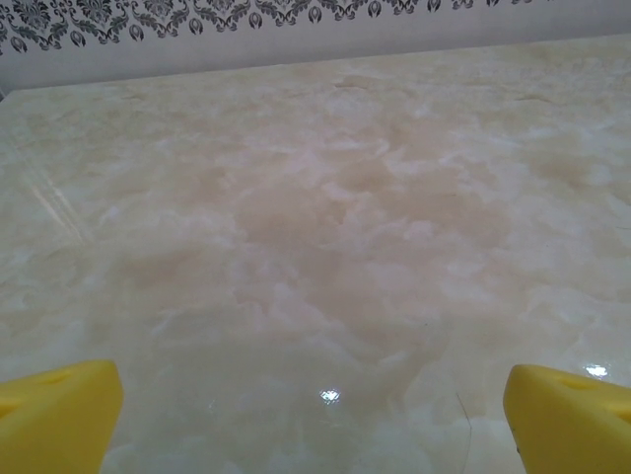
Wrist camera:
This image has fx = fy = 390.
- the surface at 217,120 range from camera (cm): 33.8
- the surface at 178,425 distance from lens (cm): 16.7
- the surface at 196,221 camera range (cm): 25.3
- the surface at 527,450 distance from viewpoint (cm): 8.6
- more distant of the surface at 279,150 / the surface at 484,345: surface at 279,150
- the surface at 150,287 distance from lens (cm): 21.9
